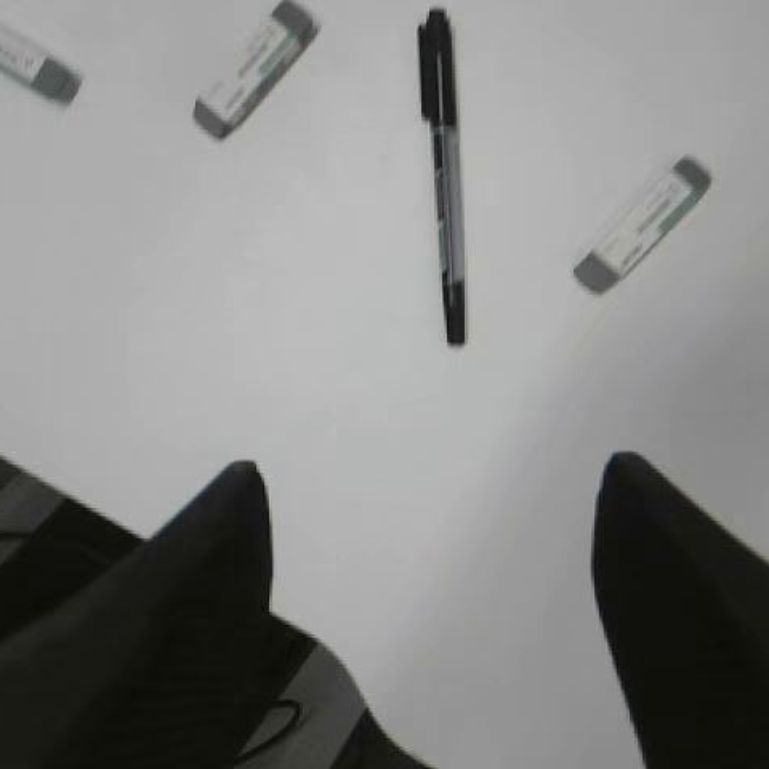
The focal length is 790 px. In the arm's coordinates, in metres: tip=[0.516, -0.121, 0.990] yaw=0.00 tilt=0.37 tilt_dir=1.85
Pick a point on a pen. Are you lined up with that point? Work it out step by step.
Pen: at (433, 32)
Spot straight below the gripper: (477, 381)
Gap right in the image ≈ -0.017 m
Gap up in the image ≈ 0.138 m
Image right, in the arm's axes = (cos(yaw), sin(yaw)) = (cos(0.00), sin(0.00)) = (1.000, 0.000)
Image up, in the arm's axes = (-sin(yaw), cos(yaw)) = (0.000, 1.000)
Move = gap right × image right + gap up × image up = -0.017 × (1.000, 0.000) + 0.138 × (0.000, 1.000) = (-0.017, 0.138) m
Target = tip + move = (0.516, -0.121) + (-0.017, 0.138) = (0.499, 0.017) m
Distance to move = √((-0.017)² + 0.138²) = 0.139 m
Lined up (within 0.02 m)? 0.139 ≥ 0.02, so no
